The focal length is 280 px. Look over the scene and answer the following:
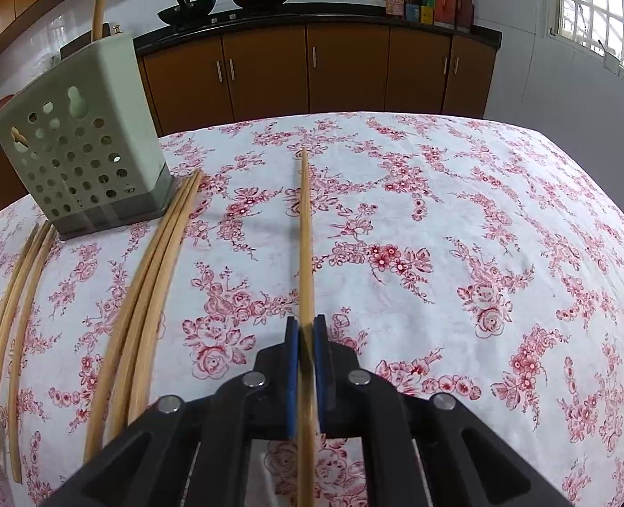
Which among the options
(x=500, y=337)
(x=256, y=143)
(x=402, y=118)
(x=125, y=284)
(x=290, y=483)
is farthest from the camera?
(x=402, y=118)

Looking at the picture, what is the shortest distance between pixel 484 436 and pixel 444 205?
179 millimetres

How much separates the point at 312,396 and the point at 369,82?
146.9 centimetres

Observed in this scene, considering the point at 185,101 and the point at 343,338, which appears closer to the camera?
the point at 343,338

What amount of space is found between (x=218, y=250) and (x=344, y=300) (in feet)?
0.278

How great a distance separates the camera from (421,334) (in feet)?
0.417

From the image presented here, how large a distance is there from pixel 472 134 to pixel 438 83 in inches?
52.00

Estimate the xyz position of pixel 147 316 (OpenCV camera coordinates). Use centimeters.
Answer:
(-9.2, 3.5, 13.2)

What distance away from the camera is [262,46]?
97.1 cm

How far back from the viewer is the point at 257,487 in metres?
0.082

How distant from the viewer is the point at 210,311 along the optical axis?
0.139m

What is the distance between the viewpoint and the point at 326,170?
0.741ft

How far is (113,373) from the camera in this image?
110mm

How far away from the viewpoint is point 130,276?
0.154 metres

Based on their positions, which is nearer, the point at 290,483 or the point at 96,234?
the point at 290,483

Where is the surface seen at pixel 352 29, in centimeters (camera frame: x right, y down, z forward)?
(19.6, -105.6, 96.9)

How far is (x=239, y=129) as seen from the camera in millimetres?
289

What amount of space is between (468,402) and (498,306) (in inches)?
2.43

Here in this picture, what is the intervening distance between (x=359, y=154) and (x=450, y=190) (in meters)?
0.091

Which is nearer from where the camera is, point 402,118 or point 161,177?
point 161,177

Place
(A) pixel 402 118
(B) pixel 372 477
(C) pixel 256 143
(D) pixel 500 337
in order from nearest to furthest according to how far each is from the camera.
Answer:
(B) pixel 372 477
(D) pixel 500 337
(C) pixel 256 143
(A) pixel 402 118

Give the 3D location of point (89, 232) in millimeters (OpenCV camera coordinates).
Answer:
(-195, -20, 183)

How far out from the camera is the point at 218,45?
3.008 feet
